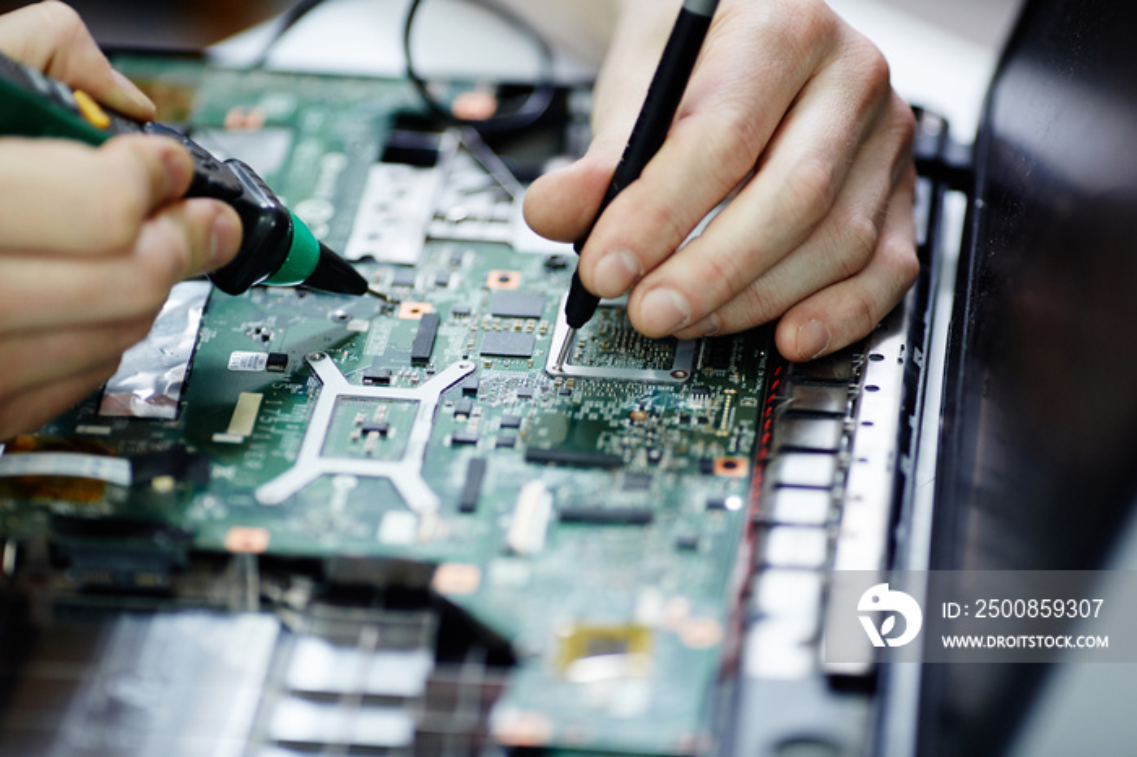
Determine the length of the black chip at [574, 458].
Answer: I'd guess 2.1cm.
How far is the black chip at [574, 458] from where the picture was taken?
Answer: Maybe 35.2cm.
